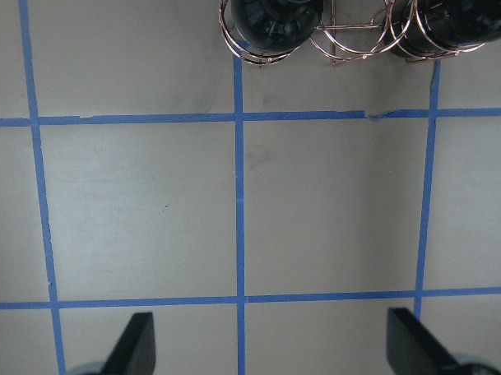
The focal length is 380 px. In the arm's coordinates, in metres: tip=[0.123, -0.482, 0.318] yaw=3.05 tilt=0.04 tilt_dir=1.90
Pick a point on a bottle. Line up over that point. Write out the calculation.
Bottle: at (276, 13)
Going straight down, the gripper lands at: (245, 191)
Error right in the image: about 0.019 m
Error up in the image: about 0.157 m
Image right, in the arm's axes = (cos(yaw), sin(yaw)) = (cos(3.05), sin(3.05)) = (-0.996, 0.091)
Image up, in the arm's axes = (-sin(yaw), cos(yaw)) = (-0.091, -0.996)
Move = error right * image right + error up * image up = 0.019 * (-0.996, 0.091) + 0.157 * (-0.091, -0.996) = (-0.033, -0.155) m
Target = tip + move = (0.123, -0.482) + (-0.033, -0.155) = (0.090, -0.637) m
Distance to move = sqrt((-0.033)^2 + (-0.155)^2) = 0.158 m
Lined up before the move (within 0.02 m)? 0.158 >= 0.02, so no
